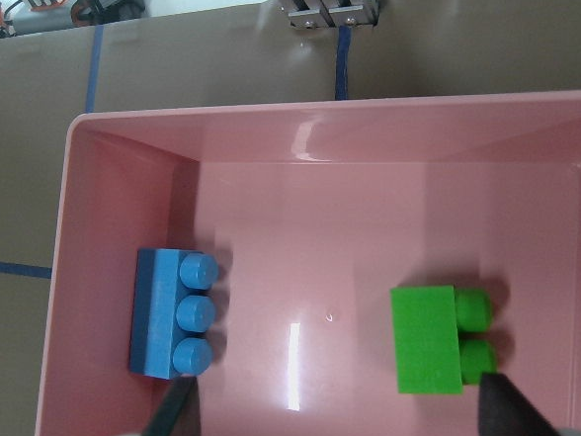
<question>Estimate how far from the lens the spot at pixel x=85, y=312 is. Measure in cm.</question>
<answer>Depth: 31.9 cm.</answer>
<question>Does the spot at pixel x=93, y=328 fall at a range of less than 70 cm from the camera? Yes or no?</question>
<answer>Yes</answer>
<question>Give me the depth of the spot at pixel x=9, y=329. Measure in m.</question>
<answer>Somewhere near 0.454 m.</answer>
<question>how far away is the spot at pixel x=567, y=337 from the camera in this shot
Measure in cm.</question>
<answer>About 27.4 cm from the camera.</answer>
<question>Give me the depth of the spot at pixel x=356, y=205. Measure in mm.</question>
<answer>Depth: 331 mm.</answer>
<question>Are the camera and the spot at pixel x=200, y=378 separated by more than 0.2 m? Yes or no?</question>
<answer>Yes</answer>
